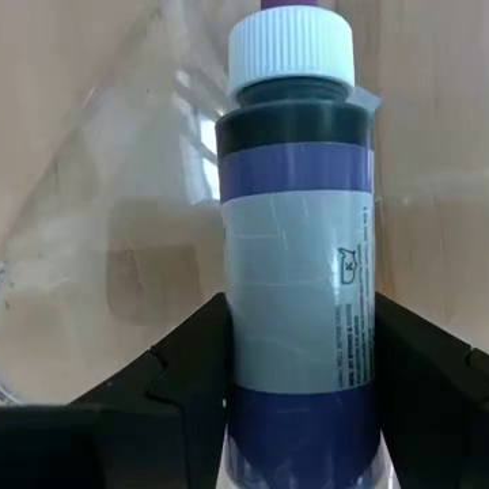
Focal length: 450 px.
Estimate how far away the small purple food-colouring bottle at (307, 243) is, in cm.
9.3
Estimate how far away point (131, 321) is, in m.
0.136
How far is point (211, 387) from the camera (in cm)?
7.5
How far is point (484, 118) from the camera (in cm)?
11.8
